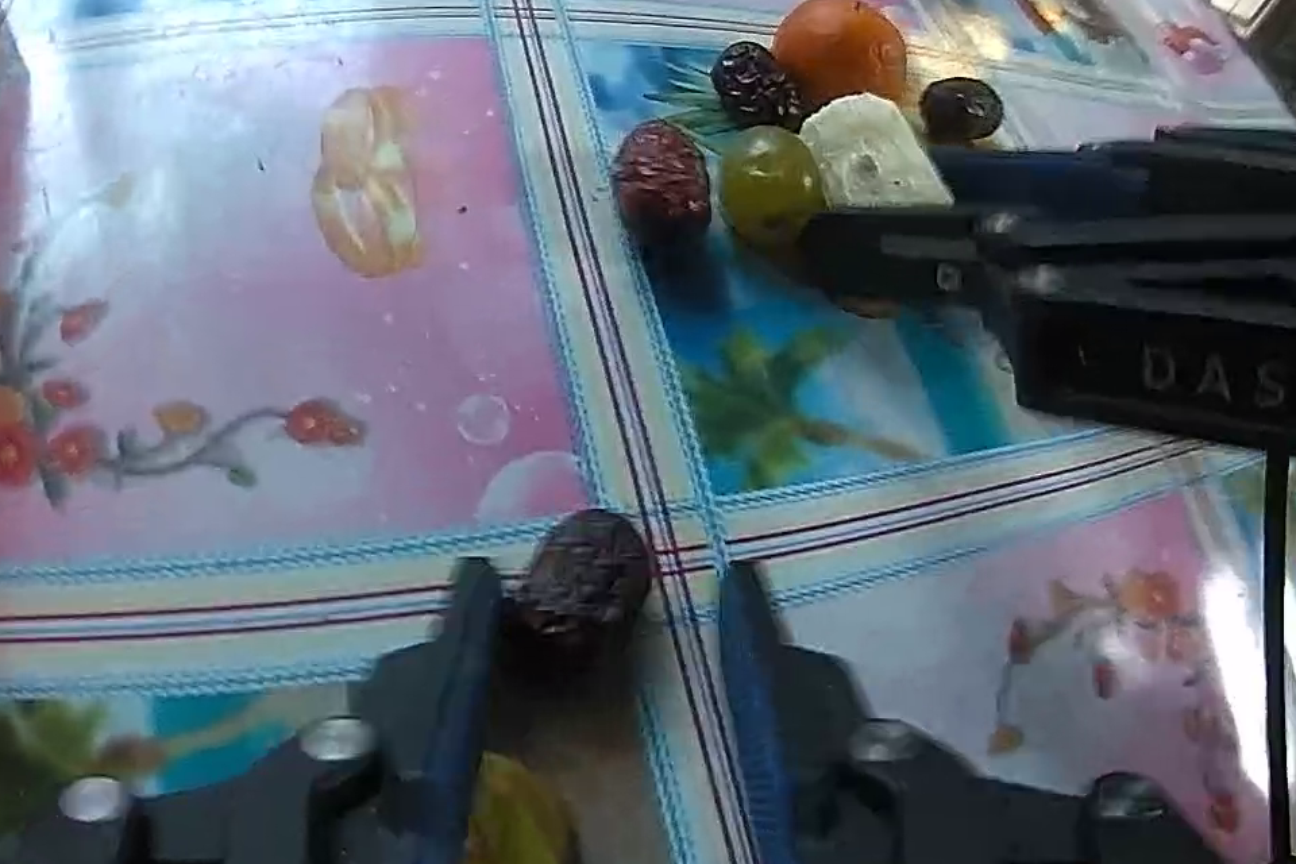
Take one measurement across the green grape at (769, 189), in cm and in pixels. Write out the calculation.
Actual size ~ 2.7 cm
Endpoints: (749, 129), (788, 246)
Size in pixels = sqrt((788 - 749)**2 + (246 - 129)**2) = 123 px
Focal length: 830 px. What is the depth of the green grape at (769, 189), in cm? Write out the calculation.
Distance from the camera = focal length * actual size / size in pixels = 830 * 2.7 / 123 = 18.2 cm
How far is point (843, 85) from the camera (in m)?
0.190
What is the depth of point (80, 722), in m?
0.101
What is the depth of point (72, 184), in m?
0.148
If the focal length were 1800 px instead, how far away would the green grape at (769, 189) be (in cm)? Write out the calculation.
Distance from the camera = focal length * actual size / size in pixels = 1800 * 2.7 / 123 = 39.5 cm
